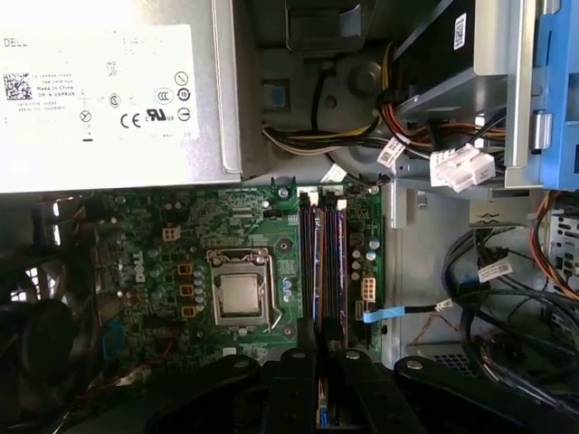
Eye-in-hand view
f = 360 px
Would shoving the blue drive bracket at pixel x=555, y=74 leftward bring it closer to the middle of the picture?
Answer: yes
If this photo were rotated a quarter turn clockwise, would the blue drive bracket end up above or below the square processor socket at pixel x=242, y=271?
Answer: below
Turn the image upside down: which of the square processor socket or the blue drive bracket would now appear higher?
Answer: the square processor socket
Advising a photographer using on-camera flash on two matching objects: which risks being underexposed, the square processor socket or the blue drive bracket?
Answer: the square processor socket
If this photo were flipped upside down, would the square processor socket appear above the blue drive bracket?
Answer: yes
